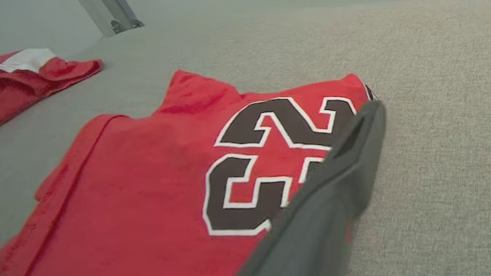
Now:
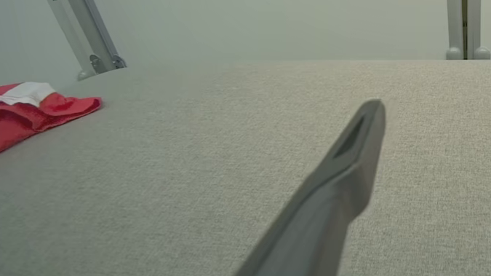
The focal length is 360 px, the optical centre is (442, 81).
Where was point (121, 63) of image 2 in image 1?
[139, 25]
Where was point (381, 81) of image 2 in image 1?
[382, 23]
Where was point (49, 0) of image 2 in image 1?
out of view
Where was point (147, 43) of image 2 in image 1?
[162, 4]
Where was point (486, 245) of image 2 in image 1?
[489, 200]
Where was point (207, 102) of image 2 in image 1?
[202, 57]
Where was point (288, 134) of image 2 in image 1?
[279, 85]
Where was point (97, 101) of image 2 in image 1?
[97, 63]
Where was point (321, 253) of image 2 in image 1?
on the gripper
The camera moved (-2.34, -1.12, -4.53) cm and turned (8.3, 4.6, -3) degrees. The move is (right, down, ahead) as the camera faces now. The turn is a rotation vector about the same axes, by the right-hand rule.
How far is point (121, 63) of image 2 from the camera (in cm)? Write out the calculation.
In image 1: (139, 25)
Lens distortion: too large to triangulate
Depth by eye ≈ 102.7 cm
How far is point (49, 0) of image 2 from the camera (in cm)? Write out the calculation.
In image 1: out of view, so can't triangulate
Depth by eye ≈ 80.7 cm
